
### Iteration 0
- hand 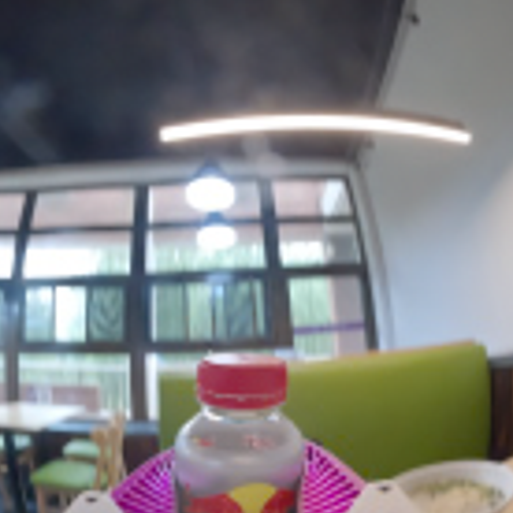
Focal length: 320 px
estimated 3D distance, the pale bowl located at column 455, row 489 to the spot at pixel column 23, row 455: 294 cm.

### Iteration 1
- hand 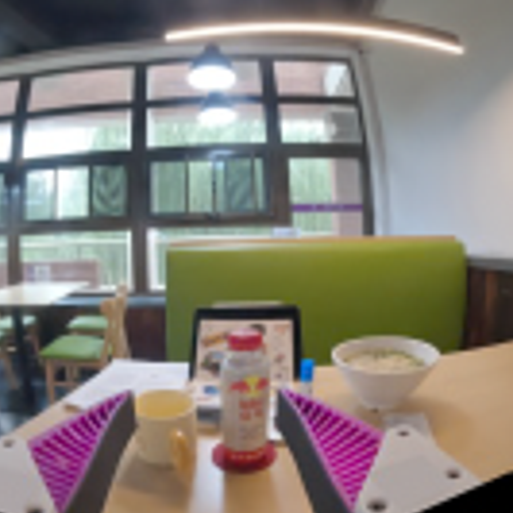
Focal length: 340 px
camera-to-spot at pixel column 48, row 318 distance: 263 cm.
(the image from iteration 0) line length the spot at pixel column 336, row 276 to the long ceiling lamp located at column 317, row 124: 219 cm.
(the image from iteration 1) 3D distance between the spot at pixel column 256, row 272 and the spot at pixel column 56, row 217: 253 cm.
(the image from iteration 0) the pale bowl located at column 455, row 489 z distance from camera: 25 cm.
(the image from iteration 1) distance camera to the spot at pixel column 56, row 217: 286 cm.
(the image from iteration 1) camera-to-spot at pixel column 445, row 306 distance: 126 cm.
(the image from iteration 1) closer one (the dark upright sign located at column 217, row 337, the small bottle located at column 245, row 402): The small bottle.
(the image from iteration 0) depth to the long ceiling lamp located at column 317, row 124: 118 cm.
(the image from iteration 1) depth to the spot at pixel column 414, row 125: 221 cm.
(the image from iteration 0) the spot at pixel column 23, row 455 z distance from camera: 176 cm.
